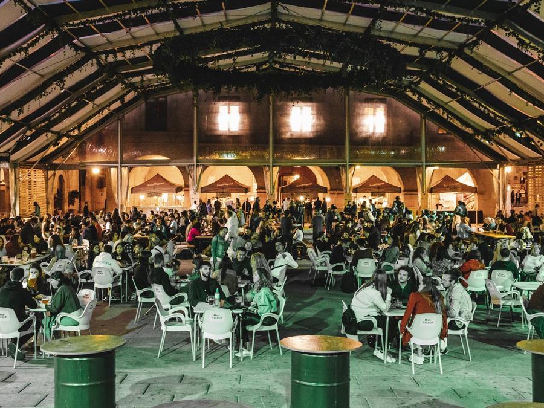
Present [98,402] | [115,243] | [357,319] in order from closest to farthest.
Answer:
[98,402] < [357,319] < [115,243]

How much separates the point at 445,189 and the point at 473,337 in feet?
51.7

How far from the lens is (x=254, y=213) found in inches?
780

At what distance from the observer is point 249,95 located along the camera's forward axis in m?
23.2

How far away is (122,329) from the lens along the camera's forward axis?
8.35 meters

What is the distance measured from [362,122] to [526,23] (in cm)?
1091

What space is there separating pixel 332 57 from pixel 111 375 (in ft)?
28.7

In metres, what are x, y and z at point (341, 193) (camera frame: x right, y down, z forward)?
(2.73, -0.43, 24.55)

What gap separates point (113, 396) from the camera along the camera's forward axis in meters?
4.64

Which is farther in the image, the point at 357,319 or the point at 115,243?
the point at 115,243

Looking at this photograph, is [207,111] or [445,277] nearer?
[445,277]

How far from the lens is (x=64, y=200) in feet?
83.0

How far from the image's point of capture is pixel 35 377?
6.21 meters

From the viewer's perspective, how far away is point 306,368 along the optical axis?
14.9 ft

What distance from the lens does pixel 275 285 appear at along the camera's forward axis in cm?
862

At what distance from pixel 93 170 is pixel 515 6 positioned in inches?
719

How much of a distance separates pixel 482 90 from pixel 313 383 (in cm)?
1540

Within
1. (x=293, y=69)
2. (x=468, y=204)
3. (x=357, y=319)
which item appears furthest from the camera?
(x=468, y=204)

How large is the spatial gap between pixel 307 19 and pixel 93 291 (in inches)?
411

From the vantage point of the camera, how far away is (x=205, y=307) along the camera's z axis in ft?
22.6

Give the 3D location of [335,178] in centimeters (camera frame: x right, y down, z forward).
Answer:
(252, -103, 2456)

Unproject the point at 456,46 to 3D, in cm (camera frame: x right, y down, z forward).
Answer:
(472, -405, 1600)

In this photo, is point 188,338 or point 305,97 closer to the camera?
point 188,338
